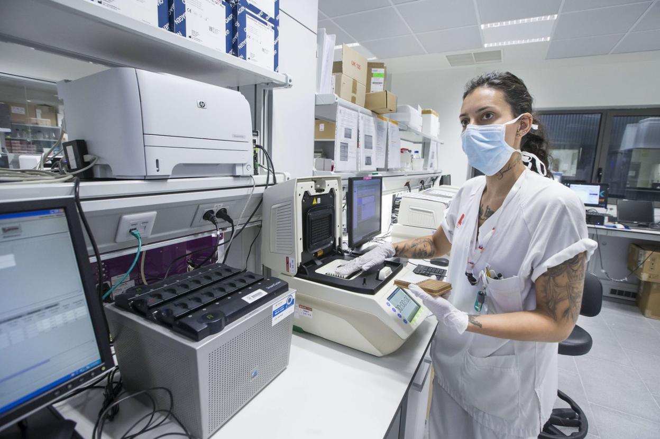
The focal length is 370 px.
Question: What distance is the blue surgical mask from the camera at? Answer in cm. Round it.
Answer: ~103 cm

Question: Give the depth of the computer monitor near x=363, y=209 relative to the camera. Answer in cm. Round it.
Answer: ~153 cm

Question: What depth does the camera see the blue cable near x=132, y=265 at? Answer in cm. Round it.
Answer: ~92 cm

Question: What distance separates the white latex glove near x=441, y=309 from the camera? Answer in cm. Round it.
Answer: ~93 cm

